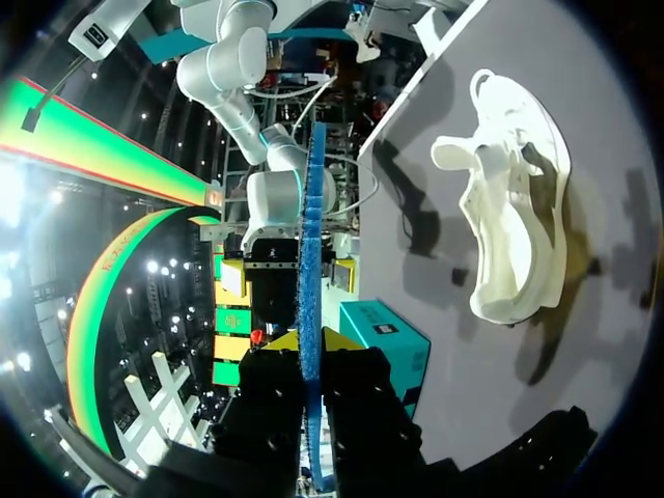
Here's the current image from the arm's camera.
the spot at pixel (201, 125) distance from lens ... 536.7 cm.
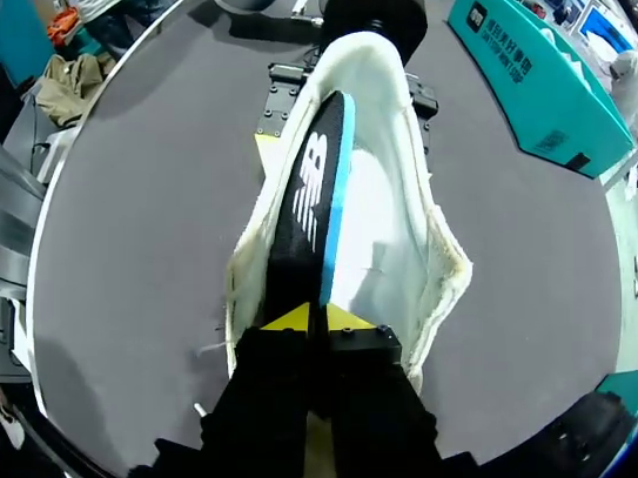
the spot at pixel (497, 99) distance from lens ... 26.1 cm.
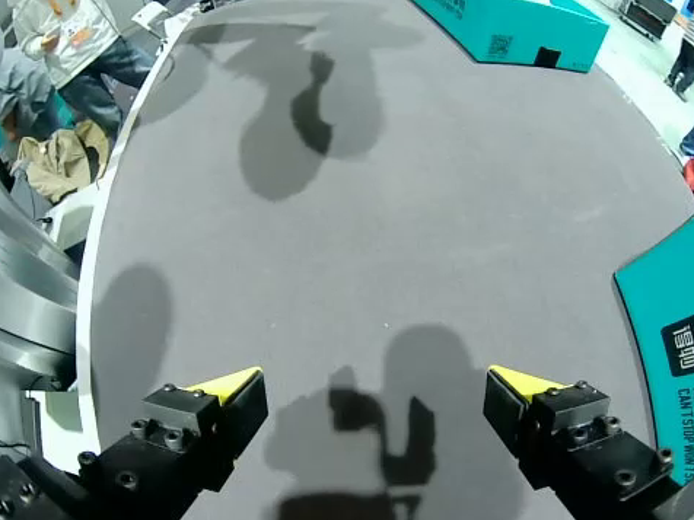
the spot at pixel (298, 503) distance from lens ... 19.8 cm.
